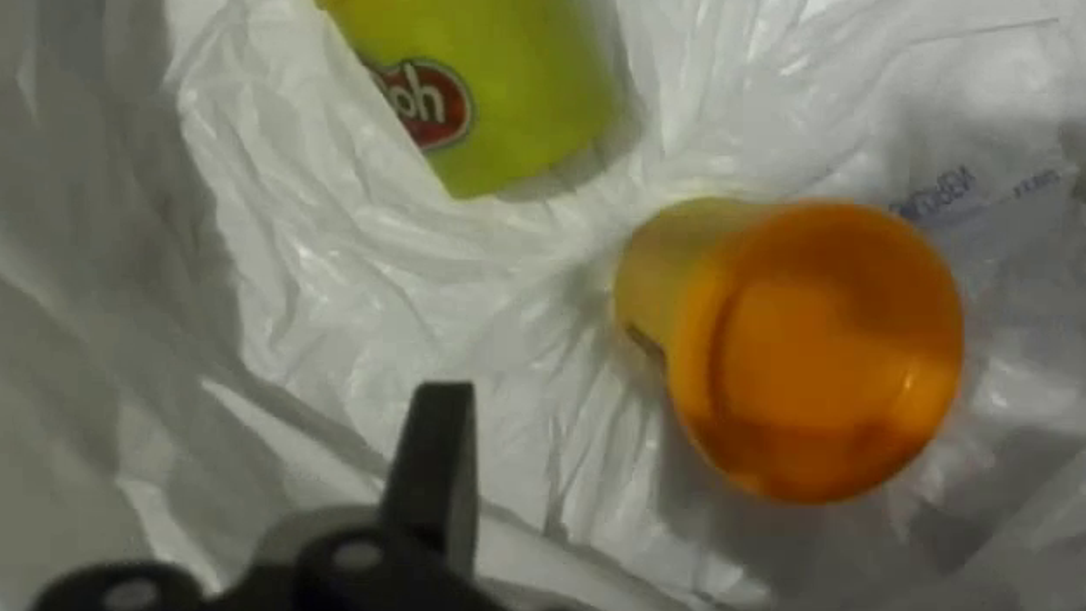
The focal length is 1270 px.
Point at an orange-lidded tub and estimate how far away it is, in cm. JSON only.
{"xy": [811, 350], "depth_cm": 20.4}
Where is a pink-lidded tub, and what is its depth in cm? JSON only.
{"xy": [491, 47], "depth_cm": 21.6}
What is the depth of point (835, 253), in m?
0.203
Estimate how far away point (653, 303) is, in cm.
21.7
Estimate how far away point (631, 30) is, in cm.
24.9
